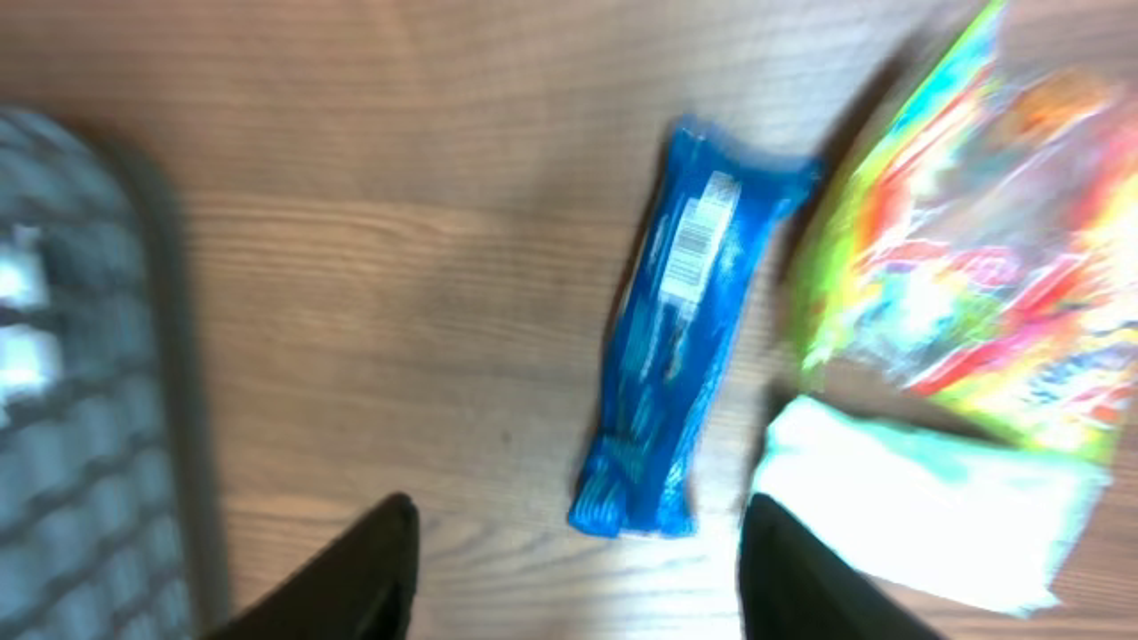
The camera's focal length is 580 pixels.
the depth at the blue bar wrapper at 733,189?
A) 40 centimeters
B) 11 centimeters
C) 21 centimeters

C

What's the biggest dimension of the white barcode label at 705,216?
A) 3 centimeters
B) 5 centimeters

B

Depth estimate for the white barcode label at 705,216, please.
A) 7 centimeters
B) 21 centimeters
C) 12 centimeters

B

